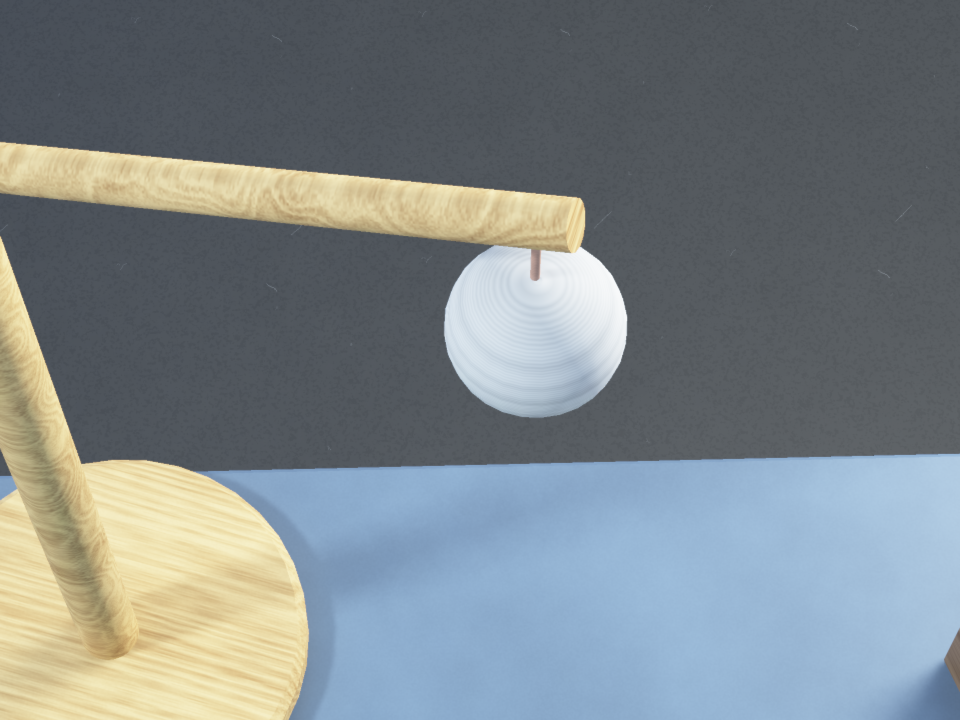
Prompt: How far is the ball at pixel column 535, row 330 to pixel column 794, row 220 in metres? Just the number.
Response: 1.35

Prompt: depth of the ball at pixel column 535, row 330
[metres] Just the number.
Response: 0.48

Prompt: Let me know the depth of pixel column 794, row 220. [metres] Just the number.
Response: 1.80

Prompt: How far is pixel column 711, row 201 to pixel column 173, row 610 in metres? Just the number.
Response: 1.10

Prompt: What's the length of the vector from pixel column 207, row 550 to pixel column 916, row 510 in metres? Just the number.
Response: 0.25

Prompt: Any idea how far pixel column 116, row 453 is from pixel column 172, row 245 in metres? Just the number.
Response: 0.18

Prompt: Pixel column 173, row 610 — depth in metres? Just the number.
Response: 0.77

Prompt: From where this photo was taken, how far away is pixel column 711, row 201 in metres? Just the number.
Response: 1.81

